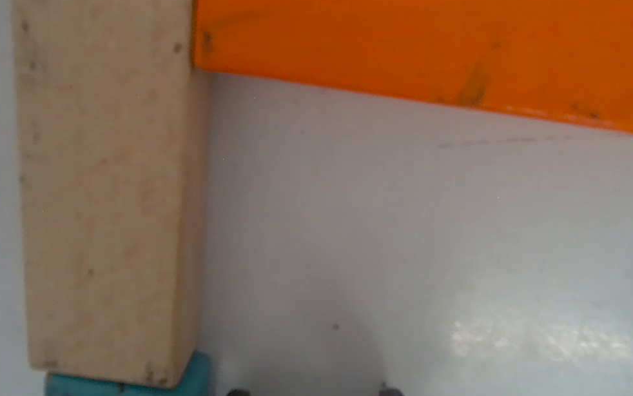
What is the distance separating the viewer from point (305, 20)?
0.066 metres

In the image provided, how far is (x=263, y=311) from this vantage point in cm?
9.6

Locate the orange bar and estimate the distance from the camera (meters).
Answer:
[492,2], 0.064 meters

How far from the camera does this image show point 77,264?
0.079 metres

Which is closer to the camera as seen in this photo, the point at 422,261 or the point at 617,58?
the point at 617,58

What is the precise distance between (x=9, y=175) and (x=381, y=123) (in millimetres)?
77

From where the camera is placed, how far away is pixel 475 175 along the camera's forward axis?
0.279ft

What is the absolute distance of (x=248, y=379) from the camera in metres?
0.101

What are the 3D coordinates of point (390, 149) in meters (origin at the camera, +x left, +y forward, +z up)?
(-0.014, 0.084, 0.009)

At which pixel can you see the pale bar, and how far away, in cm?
[104, 96], 7.0 cm

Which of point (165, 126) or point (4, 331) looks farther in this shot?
point (4, 331)

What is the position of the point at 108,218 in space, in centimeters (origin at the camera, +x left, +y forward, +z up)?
(3.7, 7.7, -0.3)

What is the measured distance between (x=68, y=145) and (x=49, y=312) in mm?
31

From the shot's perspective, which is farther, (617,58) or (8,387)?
(8,387)

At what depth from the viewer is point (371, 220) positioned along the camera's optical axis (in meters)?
0.089

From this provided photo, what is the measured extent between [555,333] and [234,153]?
0.249 ft

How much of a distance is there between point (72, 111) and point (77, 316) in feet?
0.119

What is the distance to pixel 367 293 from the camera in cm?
9.3

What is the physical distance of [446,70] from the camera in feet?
0.220
